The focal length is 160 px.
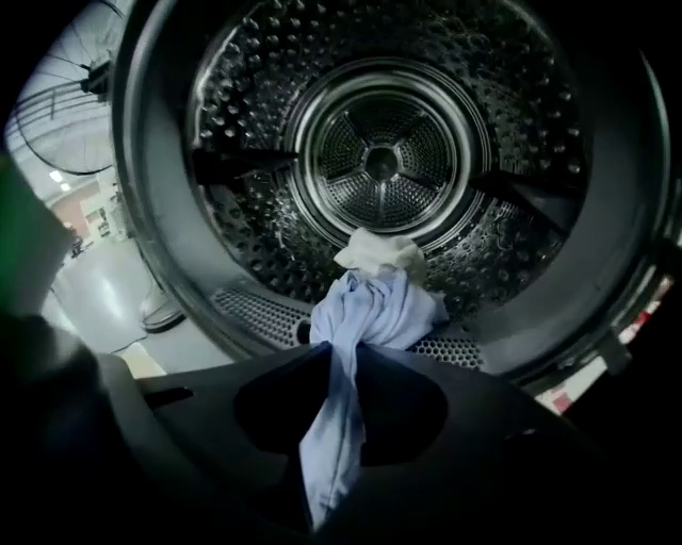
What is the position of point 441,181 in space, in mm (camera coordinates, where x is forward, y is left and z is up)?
(383, -271, 239)

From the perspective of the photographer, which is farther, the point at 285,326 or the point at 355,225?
the point at 355,225

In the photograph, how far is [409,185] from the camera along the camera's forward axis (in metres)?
0.421

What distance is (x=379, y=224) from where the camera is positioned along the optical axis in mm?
504

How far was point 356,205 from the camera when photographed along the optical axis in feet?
1.629

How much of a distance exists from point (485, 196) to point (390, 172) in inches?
10.41

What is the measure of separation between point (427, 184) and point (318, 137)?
352mm

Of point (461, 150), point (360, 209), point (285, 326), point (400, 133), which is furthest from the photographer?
point (360, 209)

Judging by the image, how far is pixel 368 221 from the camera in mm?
512

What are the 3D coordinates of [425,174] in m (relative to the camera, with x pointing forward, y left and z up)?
(0.391, -0.226, 0.261)

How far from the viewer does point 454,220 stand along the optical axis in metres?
0.392

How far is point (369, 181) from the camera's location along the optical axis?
1.472 feet

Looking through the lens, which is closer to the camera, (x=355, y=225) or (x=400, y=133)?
(x=400, y=133)

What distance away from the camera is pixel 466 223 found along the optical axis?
366 millimetres

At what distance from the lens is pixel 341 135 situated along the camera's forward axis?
394mm

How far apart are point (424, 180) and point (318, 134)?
0.340 m

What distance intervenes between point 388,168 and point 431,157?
126mm
